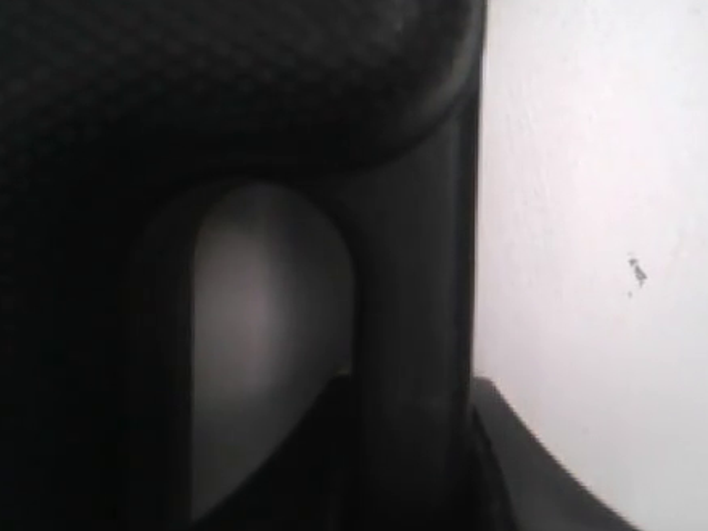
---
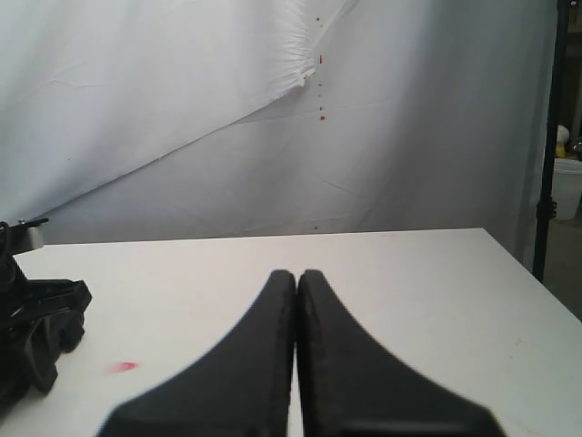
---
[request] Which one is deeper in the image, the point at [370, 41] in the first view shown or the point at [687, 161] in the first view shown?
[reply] The point at [687, 161] in the first view shown
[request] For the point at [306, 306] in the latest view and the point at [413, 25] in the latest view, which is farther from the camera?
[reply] The point at [413, 25] in the latest view
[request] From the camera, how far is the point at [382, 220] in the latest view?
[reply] Around 39.8 in
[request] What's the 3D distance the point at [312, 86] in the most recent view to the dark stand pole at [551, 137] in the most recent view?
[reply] Around 19.3 in
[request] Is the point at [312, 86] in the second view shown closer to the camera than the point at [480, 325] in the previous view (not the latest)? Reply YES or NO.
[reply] NO
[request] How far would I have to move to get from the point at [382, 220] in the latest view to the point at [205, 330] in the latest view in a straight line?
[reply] Around 23.9 in
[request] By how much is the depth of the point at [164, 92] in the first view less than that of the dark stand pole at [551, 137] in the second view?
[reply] 33.1 in
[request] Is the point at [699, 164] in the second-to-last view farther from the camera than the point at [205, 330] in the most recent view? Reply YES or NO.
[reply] NO
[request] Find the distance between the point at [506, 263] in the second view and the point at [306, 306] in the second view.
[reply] Around 23.6 in
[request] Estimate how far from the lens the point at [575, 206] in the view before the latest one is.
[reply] Around 4.7 in
